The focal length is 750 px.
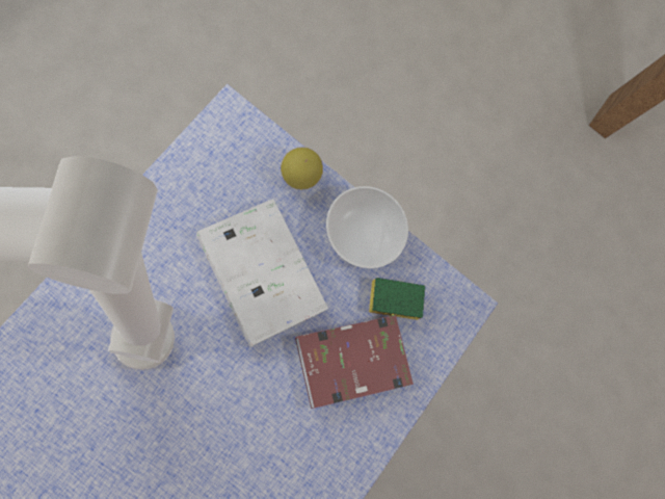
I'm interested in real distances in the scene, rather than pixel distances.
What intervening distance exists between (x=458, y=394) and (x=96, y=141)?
127.2 cm

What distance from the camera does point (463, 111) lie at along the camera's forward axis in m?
2.400

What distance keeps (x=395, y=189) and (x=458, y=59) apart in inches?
20.06

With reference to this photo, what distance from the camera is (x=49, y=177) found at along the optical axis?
206.0cm

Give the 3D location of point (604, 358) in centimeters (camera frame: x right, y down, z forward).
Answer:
(82.6, 33.0, 230.7)

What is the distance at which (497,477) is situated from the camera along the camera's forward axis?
7.041ft

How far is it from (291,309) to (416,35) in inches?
56.11

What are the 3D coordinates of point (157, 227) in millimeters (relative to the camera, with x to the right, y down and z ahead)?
(-307, -39, 1300)

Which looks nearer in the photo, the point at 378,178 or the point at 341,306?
the point at 341,306

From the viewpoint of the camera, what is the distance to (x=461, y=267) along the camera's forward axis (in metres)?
2.273

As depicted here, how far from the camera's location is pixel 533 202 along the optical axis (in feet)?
7.805

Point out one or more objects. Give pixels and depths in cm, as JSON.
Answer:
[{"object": "book", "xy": [353, 361], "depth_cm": 129.4}, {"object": "sponge", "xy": [397, 298], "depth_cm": 133.8}, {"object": "bowl", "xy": [367, 227], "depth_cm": 138.3}]

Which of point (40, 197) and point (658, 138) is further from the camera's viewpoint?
point (658, 138)

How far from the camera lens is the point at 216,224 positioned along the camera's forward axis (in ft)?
4.260

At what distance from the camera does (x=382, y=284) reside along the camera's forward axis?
133.8 cm

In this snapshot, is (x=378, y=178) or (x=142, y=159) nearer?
(x=142, y=159)

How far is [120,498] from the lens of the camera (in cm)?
118.5

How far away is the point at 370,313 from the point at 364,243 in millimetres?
128
